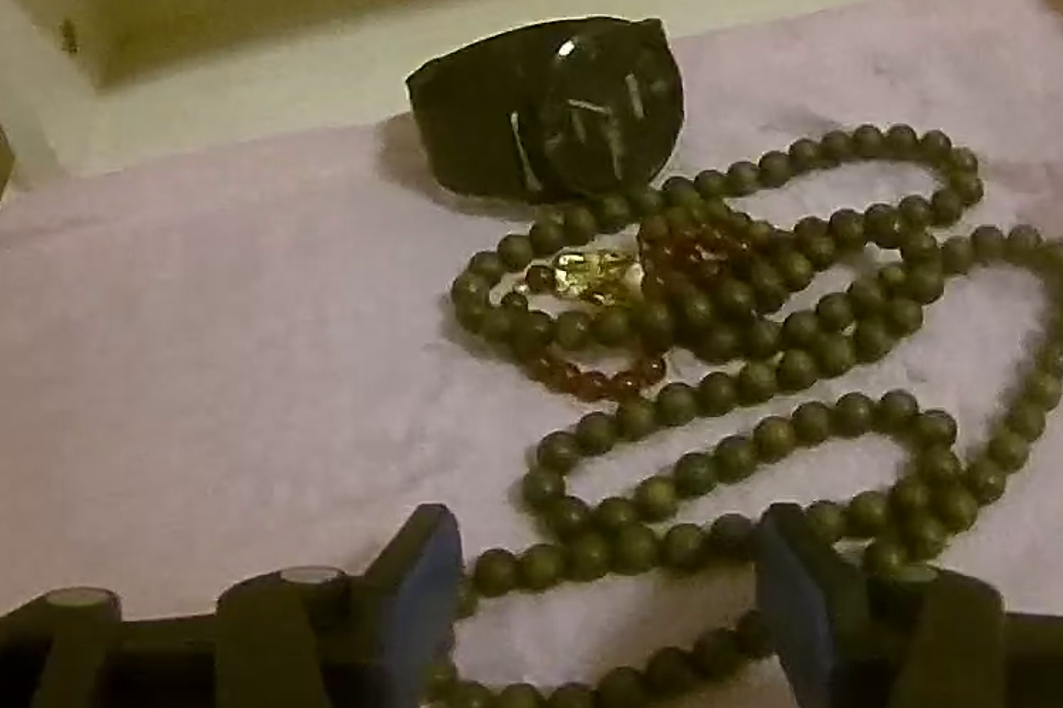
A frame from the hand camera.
Prompt: How long is the dark wristwatch, measured along its longest visible side, in centimeters?
Response: Probably 6.1 centimetres.

